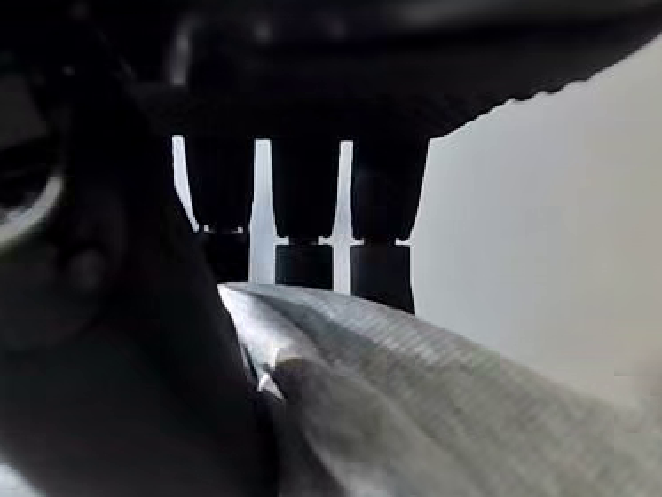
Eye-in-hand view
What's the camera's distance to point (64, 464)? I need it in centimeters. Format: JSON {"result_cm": 6.4}
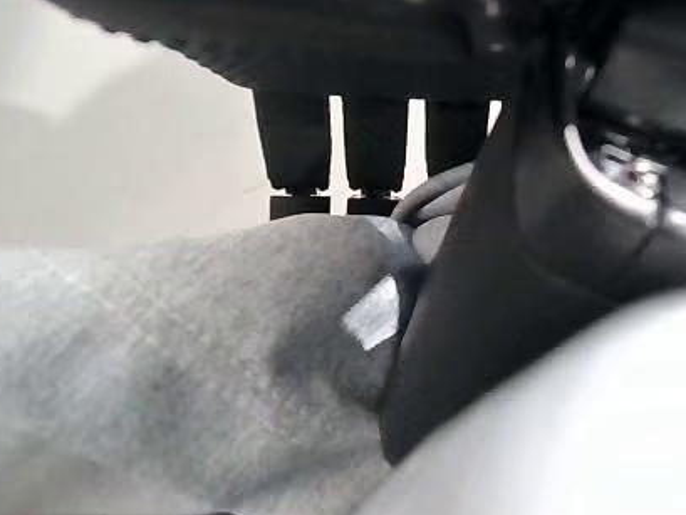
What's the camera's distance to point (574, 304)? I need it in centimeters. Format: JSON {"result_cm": 5.9}
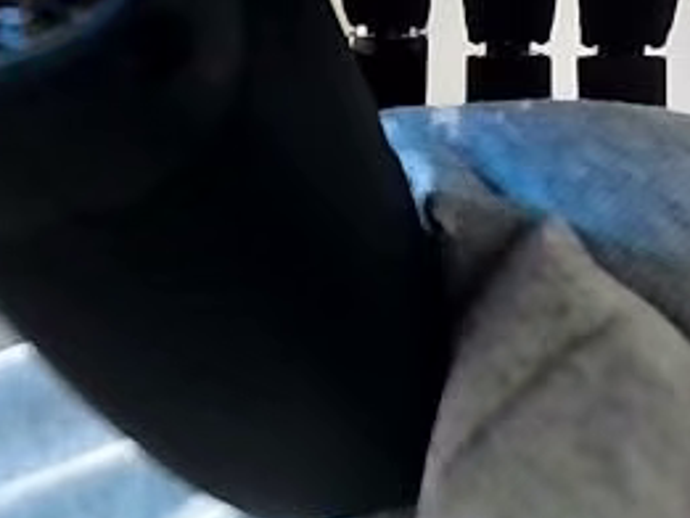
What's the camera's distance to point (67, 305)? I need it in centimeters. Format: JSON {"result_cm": 7.0}
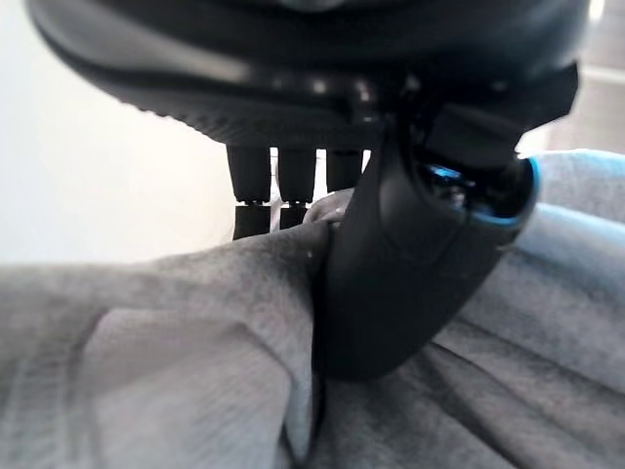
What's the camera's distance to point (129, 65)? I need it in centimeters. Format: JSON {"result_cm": 4.8}
